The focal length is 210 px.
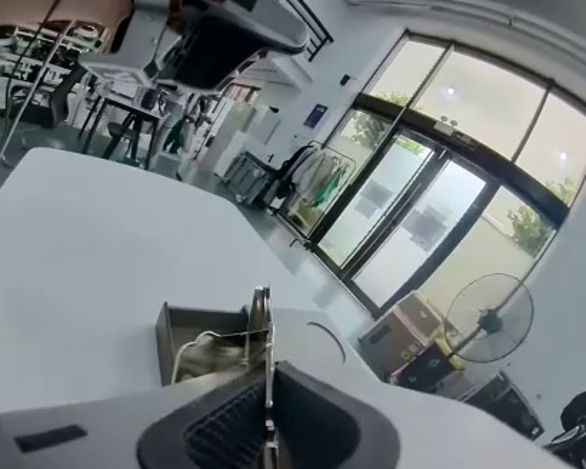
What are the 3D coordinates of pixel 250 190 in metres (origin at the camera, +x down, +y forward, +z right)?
(-0.731, 3.498, -0.690)

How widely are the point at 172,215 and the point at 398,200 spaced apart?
119.69 inches

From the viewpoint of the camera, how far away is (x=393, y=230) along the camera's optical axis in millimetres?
2852

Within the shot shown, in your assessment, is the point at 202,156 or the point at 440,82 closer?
the point at 440,82

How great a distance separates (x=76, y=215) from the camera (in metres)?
0.229

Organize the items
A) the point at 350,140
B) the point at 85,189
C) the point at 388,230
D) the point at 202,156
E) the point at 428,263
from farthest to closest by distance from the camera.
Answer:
the point at 202,156, the point at 350,140, the point at 388,230, the point at 428,263, the point at 85,189

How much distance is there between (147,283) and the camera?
233 mm

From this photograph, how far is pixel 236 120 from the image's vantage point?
402.0cm

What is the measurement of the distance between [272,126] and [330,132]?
1133 mm

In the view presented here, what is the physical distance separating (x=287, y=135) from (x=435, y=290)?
11.232 feet

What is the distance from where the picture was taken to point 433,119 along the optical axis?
2659 millimetres

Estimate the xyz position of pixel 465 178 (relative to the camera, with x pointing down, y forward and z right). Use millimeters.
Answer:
(-761, 2394, 2226)

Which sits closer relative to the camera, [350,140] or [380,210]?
[380,210]

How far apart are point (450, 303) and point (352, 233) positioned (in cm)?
164.6

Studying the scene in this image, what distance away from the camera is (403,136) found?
2.969 metres

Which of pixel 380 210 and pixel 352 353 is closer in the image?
pixel 352 353

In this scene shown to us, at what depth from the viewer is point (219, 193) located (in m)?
3.364

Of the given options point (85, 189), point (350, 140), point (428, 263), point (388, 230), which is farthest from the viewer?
point (350, 140)

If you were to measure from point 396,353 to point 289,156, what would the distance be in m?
3.325

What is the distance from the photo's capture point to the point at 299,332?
0.896ft

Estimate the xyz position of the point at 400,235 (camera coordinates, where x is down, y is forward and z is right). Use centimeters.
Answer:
(-0.7, 279.1, 146.4)

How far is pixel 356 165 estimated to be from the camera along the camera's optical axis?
334.7 centimetres

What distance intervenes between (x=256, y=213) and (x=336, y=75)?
2893 mm
